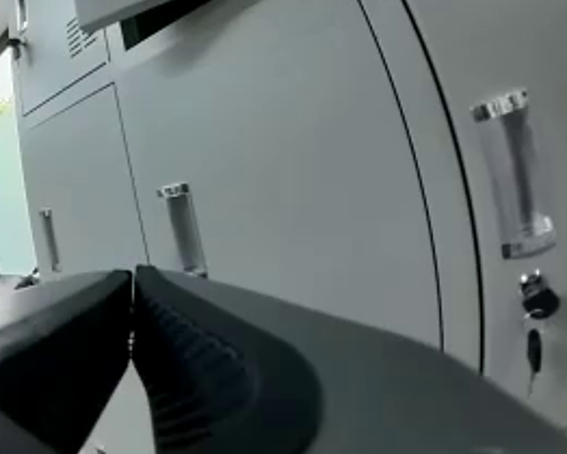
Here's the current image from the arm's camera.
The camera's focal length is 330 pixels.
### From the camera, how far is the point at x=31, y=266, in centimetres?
186.1 centimeters.

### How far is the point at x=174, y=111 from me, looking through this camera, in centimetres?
32.1 centimeters.

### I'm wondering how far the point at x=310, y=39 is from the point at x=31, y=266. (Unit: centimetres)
237.7 centimeters.

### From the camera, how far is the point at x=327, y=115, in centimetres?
27.6 centimeters.

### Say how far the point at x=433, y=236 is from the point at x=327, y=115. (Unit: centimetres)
12.7 centimeters.

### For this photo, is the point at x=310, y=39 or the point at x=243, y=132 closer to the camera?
The point at x=310, y=39.

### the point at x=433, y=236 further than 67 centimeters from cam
No.

